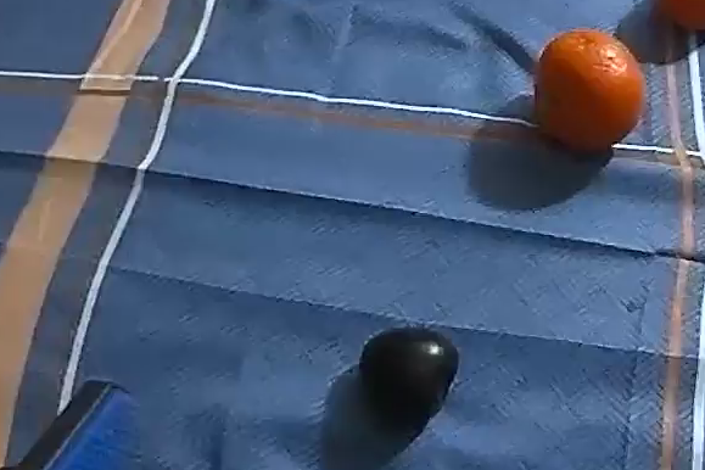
Operator: After mirroring the image horizontally, which of the two has the smaller x coordinate, the dark small fruit at <408, 369> or the orange at <591, 89>?
1) the orange 2) the dark small fruit
Robot: 1
Operator: To put the orange at <591, 89> dead centre, is aiming the camera a bit more to the left the correct fix?
1) yes 2) no
Robot: 2
Operator: Suppose the wrist-camera picture is spun 180 degrees. Of the orange at <591, 89> or the dark small fruit at <408, 369>, which ends up closer to the image's top?
1) the orange 2) the dark small fruit
Robot: 2
